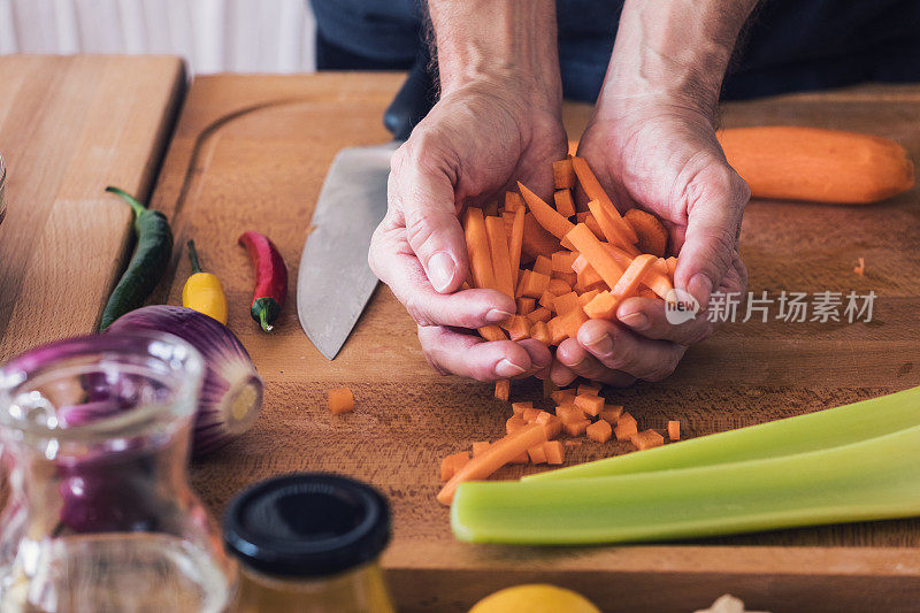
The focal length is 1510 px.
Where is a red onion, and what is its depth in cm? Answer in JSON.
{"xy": [220, 372], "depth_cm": 71.8}
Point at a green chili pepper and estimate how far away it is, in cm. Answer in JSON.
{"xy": [140, 261], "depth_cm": 85.7}
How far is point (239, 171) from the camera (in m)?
1.005
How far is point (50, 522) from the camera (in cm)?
58.2
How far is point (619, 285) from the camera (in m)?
0.750
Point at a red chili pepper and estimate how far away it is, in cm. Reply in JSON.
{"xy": [266, 278], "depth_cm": 86.0}
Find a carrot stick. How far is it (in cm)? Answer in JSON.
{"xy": [493, 459], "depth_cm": 71.9}
